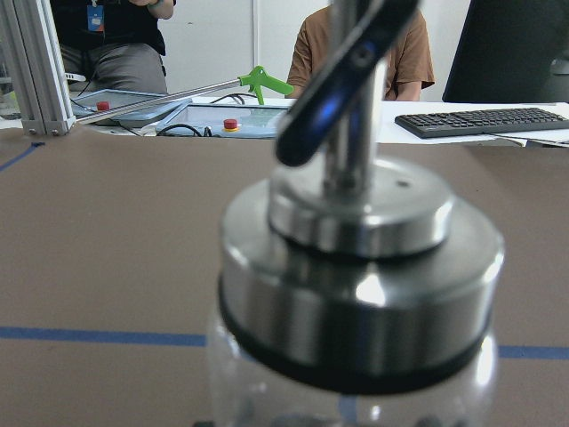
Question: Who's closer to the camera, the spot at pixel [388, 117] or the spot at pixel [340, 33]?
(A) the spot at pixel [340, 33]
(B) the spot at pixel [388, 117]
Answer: (A)

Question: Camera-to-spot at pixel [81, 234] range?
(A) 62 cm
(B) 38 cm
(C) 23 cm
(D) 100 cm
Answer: (B)

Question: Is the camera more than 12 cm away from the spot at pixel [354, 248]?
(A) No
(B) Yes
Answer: (B)

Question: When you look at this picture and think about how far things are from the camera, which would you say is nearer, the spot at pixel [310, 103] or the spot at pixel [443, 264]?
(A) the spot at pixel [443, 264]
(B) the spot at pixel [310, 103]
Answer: (B)

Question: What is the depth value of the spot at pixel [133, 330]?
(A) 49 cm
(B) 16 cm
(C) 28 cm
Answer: (C)

